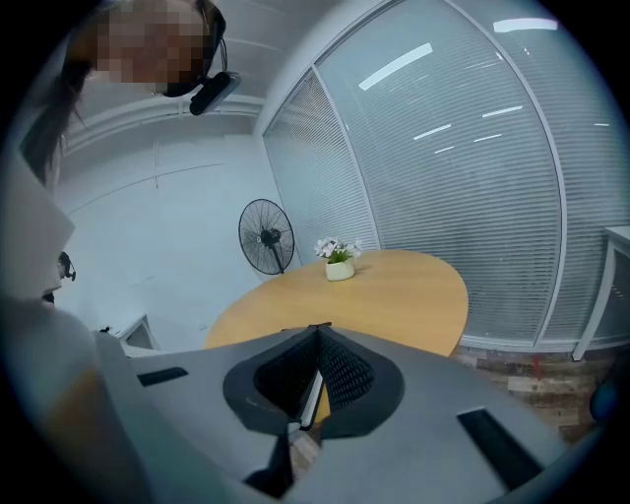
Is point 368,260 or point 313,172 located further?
point 313,172

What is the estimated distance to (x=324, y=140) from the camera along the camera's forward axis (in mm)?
1018

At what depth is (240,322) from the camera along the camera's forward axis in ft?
1.550

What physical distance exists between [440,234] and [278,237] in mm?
1355

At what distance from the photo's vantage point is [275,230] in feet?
4.860

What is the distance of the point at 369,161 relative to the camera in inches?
33.39

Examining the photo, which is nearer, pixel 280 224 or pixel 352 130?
pixel 352 130

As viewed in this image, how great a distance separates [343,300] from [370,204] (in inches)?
28.95

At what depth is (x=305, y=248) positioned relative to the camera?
5.514ft

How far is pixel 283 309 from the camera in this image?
0.501 m

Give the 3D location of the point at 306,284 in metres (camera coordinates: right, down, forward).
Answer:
(-0.057, 0.157, 0.681)

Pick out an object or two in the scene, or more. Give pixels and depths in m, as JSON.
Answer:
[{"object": "standing fan", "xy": [263, 236], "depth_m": 1.447}]

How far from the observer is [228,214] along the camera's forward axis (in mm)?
1529

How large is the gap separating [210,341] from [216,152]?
2078 mm

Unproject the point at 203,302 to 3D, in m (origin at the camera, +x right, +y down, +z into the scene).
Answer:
(-1.252, 0.557, 1.326)

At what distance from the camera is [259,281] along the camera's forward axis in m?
1.701

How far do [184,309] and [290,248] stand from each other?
1.342 meters

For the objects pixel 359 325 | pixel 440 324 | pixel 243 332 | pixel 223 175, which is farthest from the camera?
pixel 223 175
